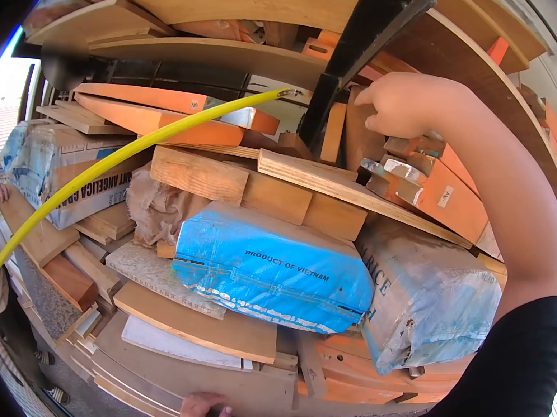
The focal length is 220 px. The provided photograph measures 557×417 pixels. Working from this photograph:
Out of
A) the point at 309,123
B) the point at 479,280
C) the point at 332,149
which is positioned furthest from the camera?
the point at 309,123

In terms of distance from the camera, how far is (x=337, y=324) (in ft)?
1.18

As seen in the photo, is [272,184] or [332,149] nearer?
[272,184]

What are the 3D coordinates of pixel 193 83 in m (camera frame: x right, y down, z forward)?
(-0.343, -0.488, 0.714)

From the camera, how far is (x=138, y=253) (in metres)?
0.44

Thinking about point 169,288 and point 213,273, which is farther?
point 169,288

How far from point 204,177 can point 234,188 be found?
5.8 cm

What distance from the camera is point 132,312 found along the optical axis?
36.4cm

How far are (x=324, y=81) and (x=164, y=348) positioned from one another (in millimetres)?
705

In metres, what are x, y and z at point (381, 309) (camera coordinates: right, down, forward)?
(0.166, 0.164, 0.303)

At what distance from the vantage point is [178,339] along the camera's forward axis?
1.194 ft

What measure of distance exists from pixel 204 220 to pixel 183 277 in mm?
104

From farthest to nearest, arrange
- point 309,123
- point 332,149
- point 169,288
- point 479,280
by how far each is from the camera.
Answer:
point 309,123
point 332,149
point 169,288
point 479,280

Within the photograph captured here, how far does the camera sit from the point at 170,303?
37.8 cm

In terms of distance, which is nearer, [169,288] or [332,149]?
[169,288]

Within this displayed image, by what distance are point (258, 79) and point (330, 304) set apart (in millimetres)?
736

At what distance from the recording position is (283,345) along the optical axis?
48.9cm

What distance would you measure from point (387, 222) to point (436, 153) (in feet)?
0.67

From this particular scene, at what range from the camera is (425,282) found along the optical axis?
24.6 centimetres

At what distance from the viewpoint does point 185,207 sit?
1.602 ft

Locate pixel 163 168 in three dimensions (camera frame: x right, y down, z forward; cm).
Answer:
(-20.8, -7.3, 35.3)

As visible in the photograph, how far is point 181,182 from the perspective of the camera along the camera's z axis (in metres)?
0.36

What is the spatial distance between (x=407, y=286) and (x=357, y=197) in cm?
15.4
